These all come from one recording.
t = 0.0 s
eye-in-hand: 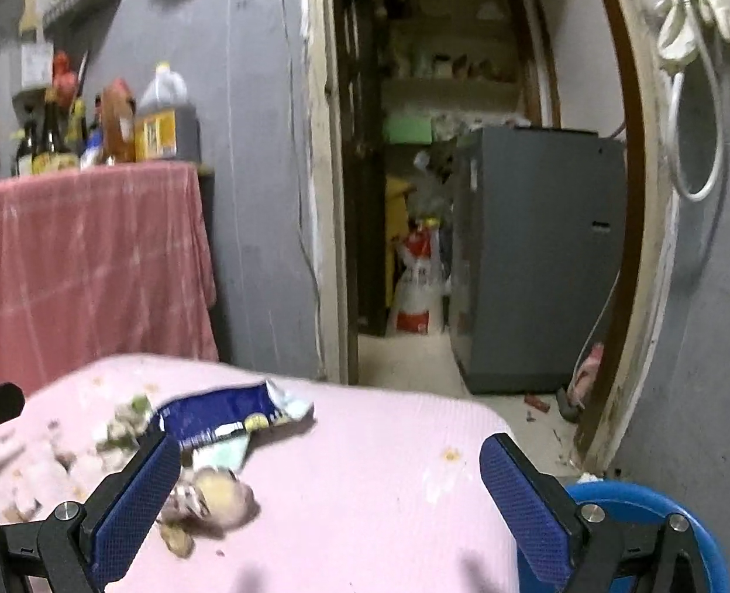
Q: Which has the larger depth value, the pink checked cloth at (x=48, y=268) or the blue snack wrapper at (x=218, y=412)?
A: the pink checked cloth
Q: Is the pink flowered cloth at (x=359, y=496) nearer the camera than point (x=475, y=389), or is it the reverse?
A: the pink flowered cloth at (x=359, y=496)
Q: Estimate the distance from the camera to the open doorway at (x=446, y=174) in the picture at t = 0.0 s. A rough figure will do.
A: 146 centimetres
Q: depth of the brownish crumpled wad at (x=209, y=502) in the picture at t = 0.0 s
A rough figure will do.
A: 16 centimetres
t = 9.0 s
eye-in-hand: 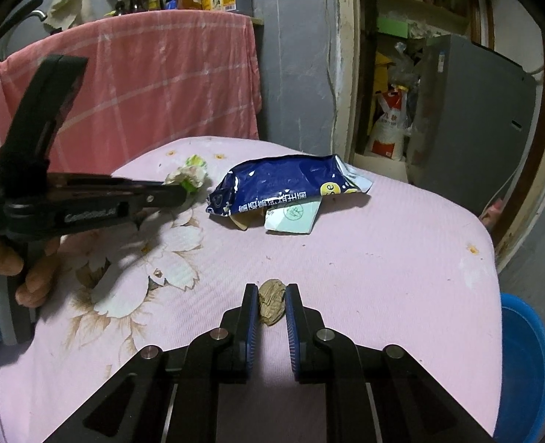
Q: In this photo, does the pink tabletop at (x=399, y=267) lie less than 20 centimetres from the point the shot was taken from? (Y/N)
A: Y
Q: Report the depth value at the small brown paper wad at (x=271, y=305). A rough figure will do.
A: 11 centimetres
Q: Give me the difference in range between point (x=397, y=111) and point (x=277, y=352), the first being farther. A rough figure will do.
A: 106 centimetres
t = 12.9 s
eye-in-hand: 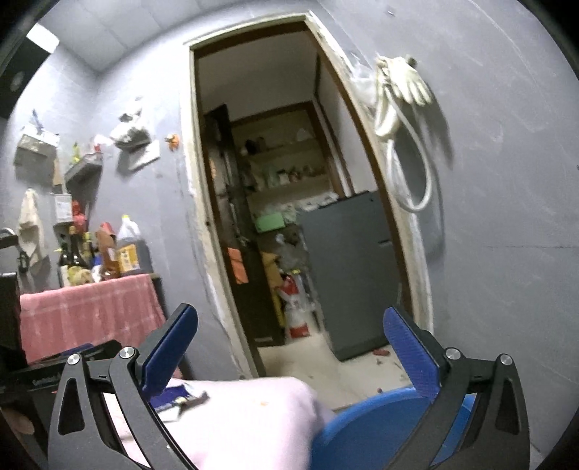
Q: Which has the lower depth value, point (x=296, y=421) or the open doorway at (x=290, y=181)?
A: point (x=296, y=421)
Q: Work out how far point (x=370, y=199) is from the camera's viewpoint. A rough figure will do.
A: 111 centimetres
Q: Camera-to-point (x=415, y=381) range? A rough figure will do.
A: 7 centimetres
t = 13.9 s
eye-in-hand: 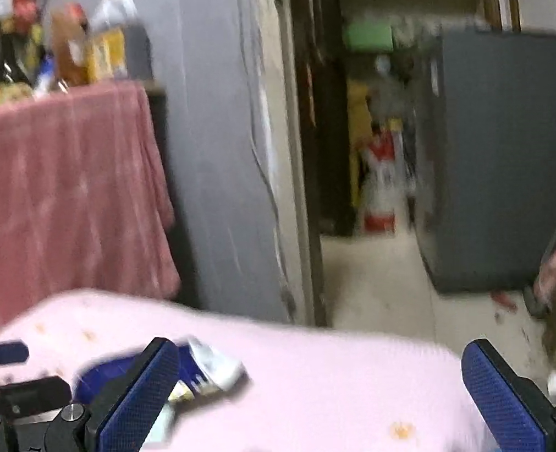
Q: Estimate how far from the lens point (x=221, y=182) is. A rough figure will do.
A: 68 centimetres
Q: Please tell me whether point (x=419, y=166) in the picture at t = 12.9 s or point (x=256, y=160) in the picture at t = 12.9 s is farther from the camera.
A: point (x=256, y=160) in the picture at t = 12.9 s
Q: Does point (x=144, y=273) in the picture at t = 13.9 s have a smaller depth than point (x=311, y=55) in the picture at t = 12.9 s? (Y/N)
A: Y
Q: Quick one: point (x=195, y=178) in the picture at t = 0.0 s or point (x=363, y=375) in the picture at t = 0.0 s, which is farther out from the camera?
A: point (x=363, y=375) in the picture at t = 0.0 s
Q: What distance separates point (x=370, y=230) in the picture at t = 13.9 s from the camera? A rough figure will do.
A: 154 centimetres
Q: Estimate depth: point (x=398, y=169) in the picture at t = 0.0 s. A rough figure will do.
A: 159 centimetres
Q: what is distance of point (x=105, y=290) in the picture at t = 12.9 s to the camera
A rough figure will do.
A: 45 centimetres
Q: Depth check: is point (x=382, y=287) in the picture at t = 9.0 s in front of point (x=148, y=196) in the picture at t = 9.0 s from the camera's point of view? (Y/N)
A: Y
